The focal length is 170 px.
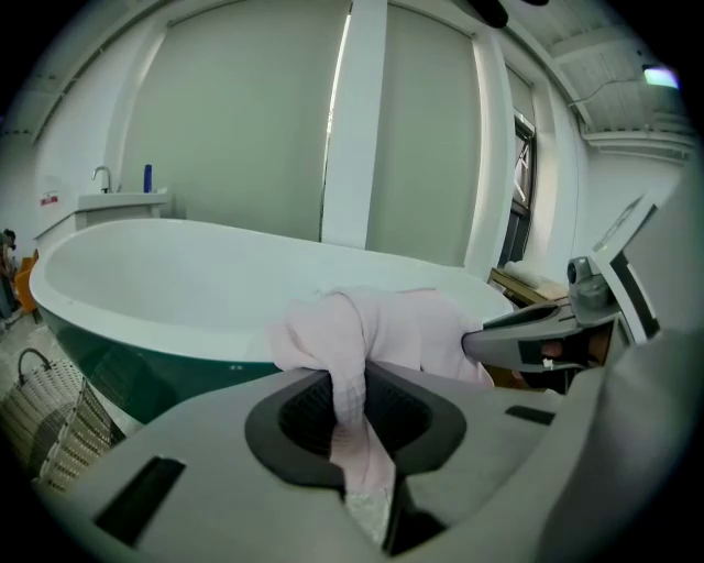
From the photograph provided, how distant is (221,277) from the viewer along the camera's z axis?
22.90 inches

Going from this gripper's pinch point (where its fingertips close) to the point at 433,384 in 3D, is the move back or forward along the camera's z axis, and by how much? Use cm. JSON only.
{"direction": "back", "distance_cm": 4.2}

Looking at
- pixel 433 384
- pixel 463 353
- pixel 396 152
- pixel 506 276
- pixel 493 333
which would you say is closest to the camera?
pixel 433 384

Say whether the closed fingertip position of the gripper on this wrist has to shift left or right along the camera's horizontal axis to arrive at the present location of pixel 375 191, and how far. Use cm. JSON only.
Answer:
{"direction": "right", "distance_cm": 12.2}

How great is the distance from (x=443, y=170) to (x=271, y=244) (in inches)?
42.36

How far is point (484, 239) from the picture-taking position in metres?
1.001

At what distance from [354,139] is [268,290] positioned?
766mm

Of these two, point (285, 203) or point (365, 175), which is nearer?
point (365, 175)

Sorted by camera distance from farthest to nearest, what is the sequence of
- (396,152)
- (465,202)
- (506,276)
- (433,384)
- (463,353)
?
1. (465,202)
2. (396,152)
3. (506,276)
4. (463,353)
5. (433,384)

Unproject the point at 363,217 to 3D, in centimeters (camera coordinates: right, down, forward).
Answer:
(5.4, -30.1, 73.6)

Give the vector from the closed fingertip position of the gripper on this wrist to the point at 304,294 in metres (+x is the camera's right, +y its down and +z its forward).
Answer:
(-0.216, -0.002, 0.597)

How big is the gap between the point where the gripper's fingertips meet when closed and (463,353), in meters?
0.102

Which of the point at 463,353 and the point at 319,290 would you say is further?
the point at 319,290

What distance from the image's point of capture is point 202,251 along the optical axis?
54.3 centimetres

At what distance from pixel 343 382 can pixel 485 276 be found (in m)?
1.409

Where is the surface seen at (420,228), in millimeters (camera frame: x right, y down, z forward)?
(427, -337, 963)

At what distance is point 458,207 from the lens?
94.9cm

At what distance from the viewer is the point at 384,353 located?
0.356ft

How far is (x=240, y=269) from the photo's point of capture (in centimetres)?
61.6

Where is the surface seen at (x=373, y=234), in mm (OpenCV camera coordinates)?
(123, -274, 929)

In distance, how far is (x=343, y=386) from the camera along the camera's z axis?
0.286 feet

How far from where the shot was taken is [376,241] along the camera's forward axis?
94.6cm

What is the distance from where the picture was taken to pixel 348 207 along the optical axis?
0.709m

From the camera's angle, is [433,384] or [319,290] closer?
[433,384]

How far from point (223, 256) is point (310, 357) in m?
0.721

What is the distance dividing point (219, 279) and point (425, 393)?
773mm

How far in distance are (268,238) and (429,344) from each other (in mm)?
710
